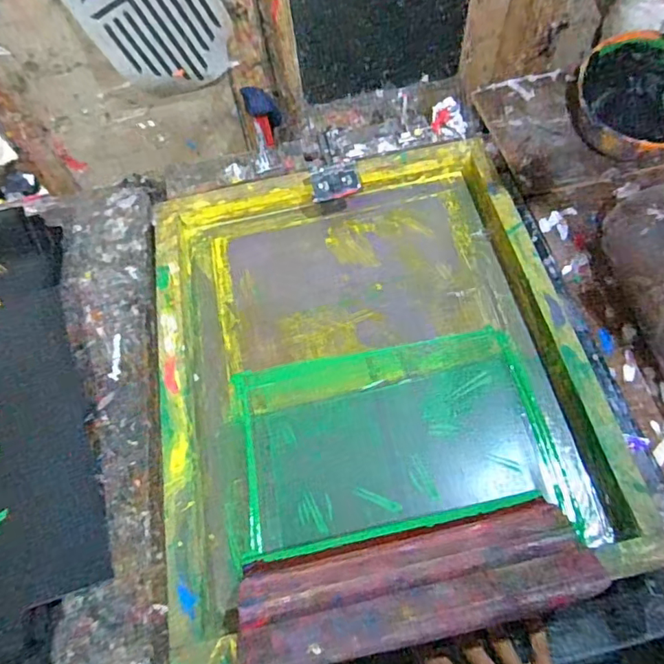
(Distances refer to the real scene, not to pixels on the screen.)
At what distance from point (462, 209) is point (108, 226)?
1.639 ft

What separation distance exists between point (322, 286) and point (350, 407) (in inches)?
6.68

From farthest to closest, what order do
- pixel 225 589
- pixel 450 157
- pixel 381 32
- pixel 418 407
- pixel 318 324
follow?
pixel 381 32
pixel 450 157
pixel 318 324
pixel 418 407
pixel 225 589

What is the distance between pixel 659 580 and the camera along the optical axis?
49.5cm

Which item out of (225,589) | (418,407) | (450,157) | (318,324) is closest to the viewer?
(225,589)

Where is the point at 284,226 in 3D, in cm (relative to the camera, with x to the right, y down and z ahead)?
(-6.5, -14.6, 71.7)

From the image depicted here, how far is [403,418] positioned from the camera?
22.13 inches

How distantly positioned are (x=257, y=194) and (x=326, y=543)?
451 mm

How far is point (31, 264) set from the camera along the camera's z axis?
68.2 cm

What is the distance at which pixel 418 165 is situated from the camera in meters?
0.70

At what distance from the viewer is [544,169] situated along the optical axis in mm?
729

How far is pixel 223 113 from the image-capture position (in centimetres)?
80.1

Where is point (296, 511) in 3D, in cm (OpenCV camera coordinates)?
(-3.7, 18.6, 53.0)

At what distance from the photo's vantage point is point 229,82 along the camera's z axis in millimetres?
755

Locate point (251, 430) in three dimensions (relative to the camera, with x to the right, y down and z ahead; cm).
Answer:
(-9.0, 11.0, 57.1)

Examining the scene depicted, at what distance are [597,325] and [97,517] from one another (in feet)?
2.02

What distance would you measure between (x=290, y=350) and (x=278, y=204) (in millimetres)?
219

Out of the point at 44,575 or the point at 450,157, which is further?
the point at 450,157

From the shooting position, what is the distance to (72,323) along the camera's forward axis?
674mm

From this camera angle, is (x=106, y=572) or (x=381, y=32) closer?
(x=106, y=572)

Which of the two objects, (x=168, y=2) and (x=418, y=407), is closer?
(x=418, y=407)

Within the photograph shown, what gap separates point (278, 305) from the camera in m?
0.65

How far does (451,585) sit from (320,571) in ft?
0.39
